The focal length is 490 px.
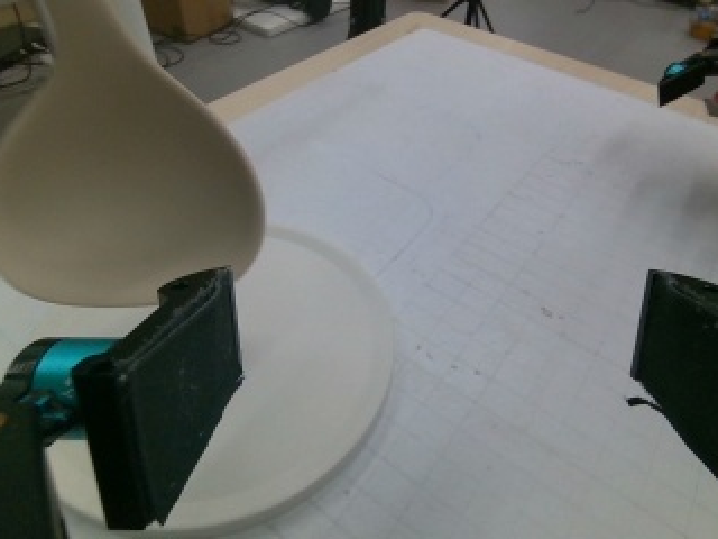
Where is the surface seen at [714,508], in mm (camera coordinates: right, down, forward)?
(184, 124, 239)

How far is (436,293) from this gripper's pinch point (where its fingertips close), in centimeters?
22.7

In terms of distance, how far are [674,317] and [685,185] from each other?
442 millimetres

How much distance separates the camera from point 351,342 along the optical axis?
29.4 centimetres

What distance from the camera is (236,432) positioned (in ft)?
0.83

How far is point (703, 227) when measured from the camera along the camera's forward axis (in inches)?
15.55

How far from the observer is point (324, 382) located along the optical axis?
0.27m

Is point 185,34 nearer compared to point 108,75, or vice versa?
point 108,75

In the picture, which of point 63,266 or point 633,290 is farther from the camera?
point 633,290

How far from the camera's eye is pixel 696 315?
77 mm

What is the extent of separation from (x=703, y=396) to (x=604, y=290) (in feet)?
0.96

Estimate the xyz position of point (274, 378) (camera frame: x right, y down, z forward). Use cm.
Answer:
(-4.7, 6.1, 27.6)

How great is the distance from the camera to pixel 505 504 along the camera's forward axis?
241 mm

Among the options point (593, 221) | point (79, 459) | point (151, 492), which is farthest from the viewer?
point (593, 221)

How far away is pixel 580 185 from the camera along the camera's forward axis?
1.414ft

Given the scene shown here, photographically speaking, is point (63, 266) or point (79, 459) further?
point (79, 459)

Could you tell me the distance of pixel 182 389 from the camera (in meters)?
0.08

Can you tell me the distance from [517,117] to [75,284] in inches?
18.21

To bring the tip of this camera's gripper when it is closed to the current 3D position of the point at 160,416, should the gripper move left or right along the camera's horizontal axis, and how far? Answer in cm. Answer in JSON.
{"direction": "left", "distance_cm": 4.5}

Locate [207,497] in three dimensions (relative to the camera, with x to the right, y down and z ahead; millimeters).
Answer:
(-70, 106, 231)

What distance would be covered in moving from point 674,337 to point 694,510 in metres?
0.23

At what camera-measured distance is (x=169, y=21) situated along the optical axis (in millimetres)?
2115

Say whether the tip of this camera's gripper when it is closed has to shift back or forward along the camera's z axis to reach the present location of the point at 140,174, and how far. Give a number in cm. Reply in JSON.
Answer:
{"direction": "forward", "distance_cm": 5.5}

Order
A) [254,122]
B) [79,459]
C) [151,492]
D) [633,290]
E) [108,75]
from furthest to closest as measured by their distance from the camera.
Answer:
[254,122] → [633,290] → [79,459] → [108,75] → [151,492]

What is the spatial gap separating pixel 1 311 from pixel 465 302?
11.70 inches

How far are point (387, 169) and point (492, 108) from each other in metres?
0.17

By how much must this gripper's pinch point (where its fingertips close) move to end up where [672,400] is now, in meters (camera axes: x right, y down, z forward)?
(0.039, 0.016, -0.029)
